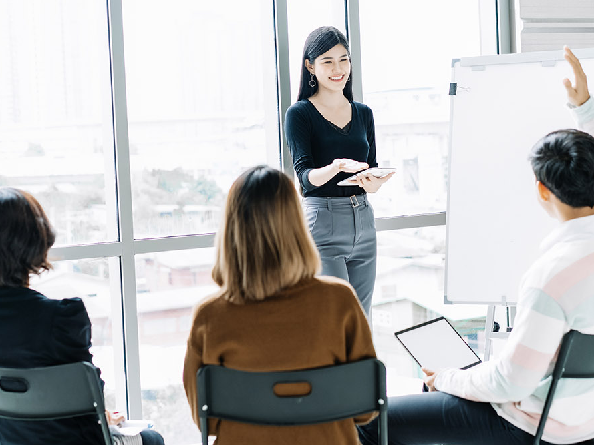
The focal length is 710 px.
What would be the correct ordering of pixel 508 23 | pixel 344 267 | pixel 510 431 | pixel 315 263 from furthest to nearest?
pixel 508 23 → pixel 344 267 → pixel 510 431 → pixel 315 263

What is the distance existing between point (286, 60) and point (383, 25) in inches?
21.7

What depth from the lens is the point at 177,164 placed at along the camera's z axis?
297cm

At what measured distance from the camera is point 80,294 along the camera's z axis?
2.83 meters

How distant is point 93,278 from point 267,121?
102 cm

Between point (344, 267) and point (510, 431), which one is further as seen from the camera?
point (344, 267)

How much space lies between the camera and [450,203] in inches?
117

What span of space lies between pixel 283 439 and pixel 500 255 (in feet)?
5.26

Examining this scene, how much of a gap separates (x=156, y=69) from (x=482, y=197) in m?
1.44

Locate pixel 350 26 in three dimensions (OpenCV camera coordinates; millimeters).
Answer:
(242, -892, 3217)

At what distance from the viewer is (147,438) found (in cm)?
191

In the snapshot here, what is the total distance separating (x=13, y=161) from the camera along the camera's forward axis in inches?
106

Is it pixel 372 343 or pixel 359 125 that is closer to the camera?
pixel 372 343

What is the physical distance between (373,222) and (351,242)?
145 millimetres

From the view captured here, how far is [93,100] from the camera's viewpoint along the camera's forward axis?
283 cm

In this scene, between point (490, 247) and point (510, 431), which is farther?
point (490, 247)

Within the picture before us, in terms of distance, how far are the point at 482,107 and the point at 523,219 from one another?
48 centimetres

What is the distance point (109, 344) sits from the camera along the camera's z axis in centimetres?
290

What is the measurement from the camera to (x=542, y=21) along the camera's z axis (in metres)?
3.48

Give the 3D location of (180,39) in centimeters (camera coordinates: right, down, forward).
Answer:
(-49, -78, 295)

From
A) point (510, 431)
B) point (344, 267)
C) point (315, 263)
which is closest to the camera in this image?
point (315, 263)

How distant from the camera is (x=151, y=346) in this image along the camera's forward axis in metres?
2.95

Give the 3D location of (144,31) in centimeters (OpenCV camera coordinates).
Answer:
(-63, -80, 289)
